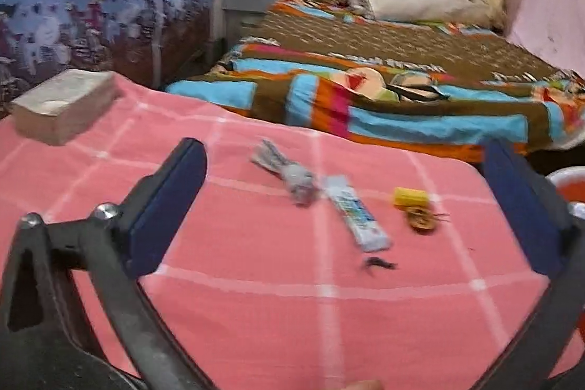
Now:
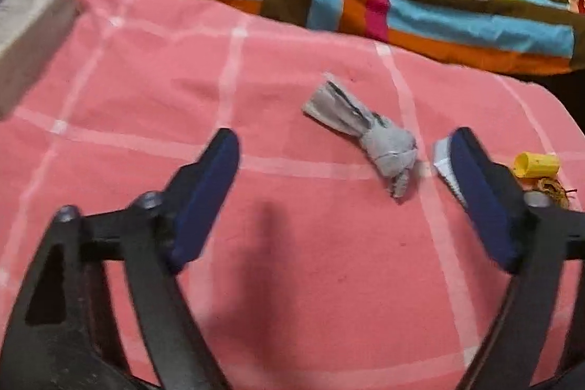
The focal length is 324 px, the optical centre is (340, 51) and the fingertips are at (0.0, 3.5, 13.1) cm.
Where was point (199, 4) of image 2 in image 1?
[197, 103]
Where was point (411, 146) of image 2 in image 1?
[307, 175]
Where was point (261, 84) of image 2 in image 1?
[230, 145]
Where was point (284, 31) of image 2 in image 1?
[251, 121]
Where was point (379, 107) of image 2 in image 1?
[300, 162]
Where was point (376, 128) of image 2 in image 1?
[289, 165]
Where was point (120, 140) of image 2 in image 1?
[143, 164]
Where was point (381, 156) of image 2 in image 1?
[287, 178]
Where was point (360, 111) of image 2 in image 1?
[280, 156]
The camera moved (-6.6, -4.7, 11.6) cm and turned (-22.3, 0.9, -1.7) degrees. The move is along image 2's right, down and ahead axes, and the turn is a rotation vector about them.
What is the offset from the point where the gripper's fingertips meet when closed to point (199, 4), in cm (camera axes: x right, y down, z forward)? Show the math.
In image 1: (197, 103)
Lens distortion: too large to triangulate
Depth by eye ≈ 24.0 cm
Right of the camera ≈ -11.3 cm
Down from the camera ≈ -3.7 cm
From the fingertips = (right, down, depth) - fingertips = (-11.3, -3.7, 24.0) - (0.0, 3.5, 13.1) = (-11.3, -7.2, 10.9) cm
Is that point where the fingertips would close? no
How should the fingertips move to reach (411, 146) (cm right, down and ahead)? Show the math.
In image 1: (307, 175)
Lens distortion: small
Without the rotation = (307, 175) rotated by (22.3, -0.9, 1.7) degrees = (302, 42)
Disparity in x = 302 - 411 = -109 px
Pixels from centre = 302 - 340 = -38 px
Depth = (focal length × move right - pixels from centre × move ahead) / disparity = (324 × (-6.6) - (-38) × 11.6) / (-109) = (-2138.4 - (-440.8)) / (-109) = -1697.6 / (-109) = 15.6 cm
Right of the camera ≈ 3.6 cm
Down from the camera ≈ 4.8 cm
From the fingertips = (right, down, depth) - fingertips = (3.6, 4.8, 15.6) - (0.0, 3.5, 13.1) = (3.6, 1.3, 2.5) cm
Is that point where the fingertips would close? no
